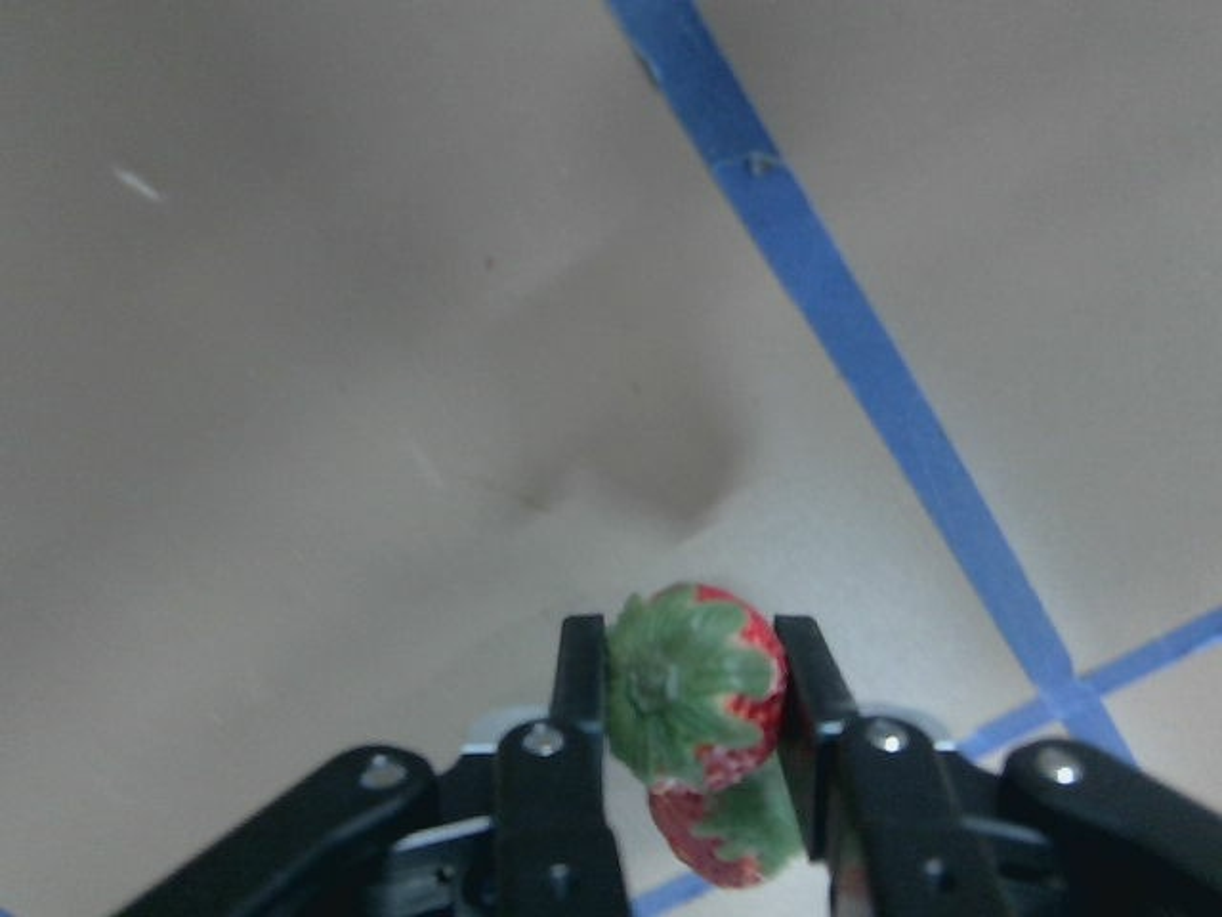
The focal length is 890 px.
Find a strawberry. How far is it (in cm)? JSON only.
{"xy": [694, 654], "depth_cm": 12.8}
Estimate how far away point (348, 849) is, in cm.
9.5
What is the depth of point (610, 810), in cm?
20.1
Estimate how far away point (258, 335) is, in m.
0.140
